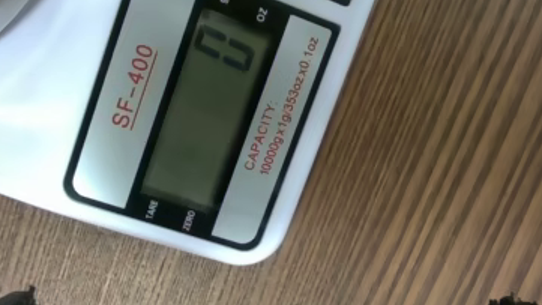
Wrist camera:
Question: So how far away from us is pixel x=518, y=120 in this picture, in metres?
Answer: That's 0.152 m.

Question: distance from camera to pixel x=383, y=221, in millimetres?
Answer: Its depth is about 156 mm.

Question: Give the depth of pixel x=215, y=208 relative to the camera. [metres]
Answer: Estimated at 0.136 m.

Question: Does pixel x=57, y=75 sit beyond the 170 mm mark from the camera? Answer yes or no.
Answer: No.

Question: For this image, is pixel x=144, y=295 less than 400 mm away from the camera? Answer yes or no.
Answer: Yes.

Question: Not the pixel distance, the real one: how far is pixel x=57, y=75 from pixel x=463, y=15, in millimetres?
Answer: Around 117 mm, point to point.

